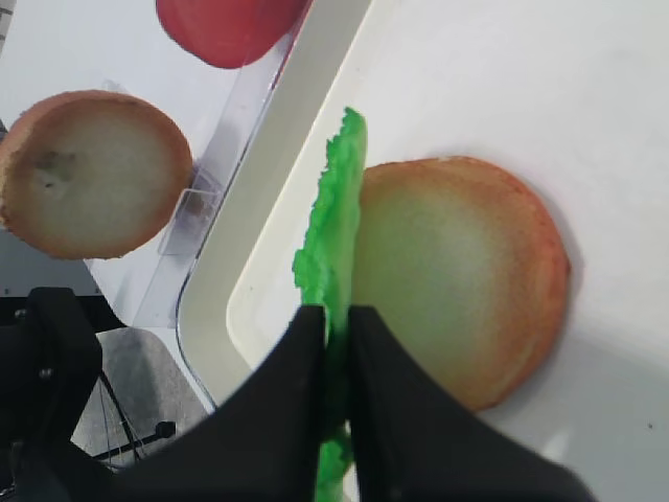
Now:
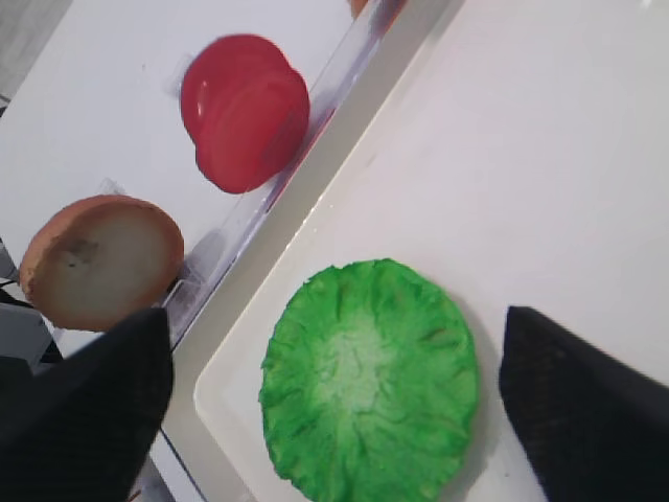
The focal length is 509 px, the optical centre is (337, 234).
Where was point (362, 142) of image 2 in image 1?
out of view
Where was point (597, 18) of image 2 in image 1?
out of view
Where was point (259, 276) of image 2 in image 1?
[280, 174]
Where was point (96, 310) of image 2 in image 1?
[98, 234]
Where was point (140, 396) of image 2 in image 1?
on the gripper
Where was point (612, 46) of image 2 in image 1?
out of view
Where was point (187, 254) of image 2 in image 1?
[200, 157]
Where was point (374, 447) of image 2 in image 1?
hidden
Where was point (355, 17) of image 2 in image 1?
out of view
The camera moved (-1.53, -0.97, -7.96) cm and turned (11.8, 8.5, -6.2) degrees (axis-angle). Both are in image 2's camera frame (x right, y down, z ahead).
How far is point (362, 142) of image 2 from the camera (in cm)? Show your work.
Match in image 1: out of view, so can't triangulate
Estimated depth: about 32.7 cm
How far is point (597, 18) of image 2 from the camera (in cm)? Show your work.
Match in image 1: out of view, so can't triangulate
Estimated depth: about 26.9 cm
